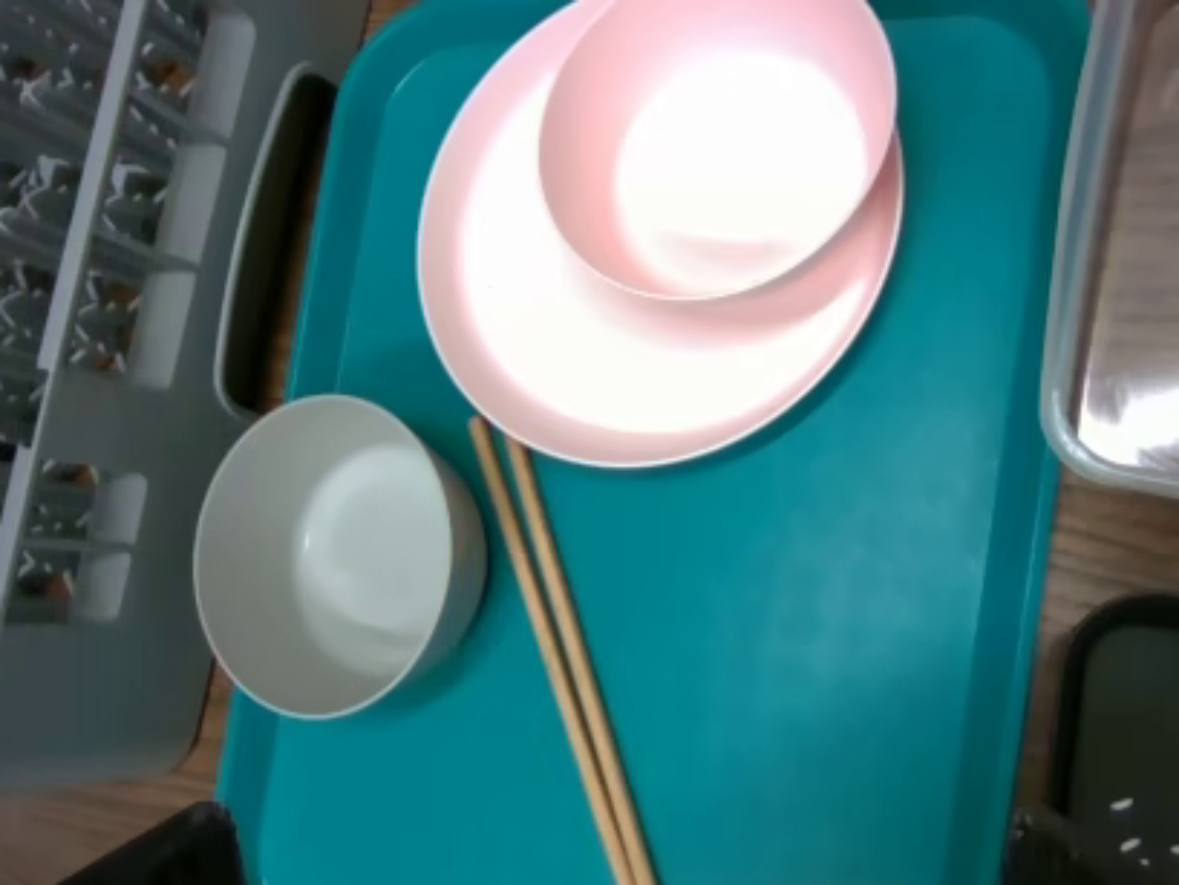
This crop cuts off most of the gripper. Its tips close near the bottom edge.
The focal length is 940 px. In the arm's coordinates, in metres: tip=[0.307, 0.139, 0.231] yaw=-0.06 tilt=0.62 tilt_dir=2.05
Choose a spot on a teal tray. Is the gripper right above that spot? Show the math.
Teal tray: at (808, 572)
Spot straight below the gripper: (862, 680)
Offset right in the picture ≈ -0.018 m
Offset up in the picture ≈ 0.037 m
Picture right, in the arm's axes = (cos(yaw), sin(yaw)) = (cos(-0.06), sin(-0.06)) = (0.998, -0.060)
Picture up, in the arm's axes = (-sin(yaw), cos(yaw)) = (0.060, 0.998)
Move = offset right * picture right + offset up * picture up = -0.018 * (0.998, -0.060) + 0.037 * (0.060, 0.998) = (-0.016, 0.038) m
Target = tip + move = (0.307, 0.139) + (-0.016, 0.038) = (0.291, 0.177) m
Distance to move = sqrt((-0.016)^2 + 0.038^2) = 0.041 m
Lined up (within 0.02 m)? 0.041 >= 0.02, so no
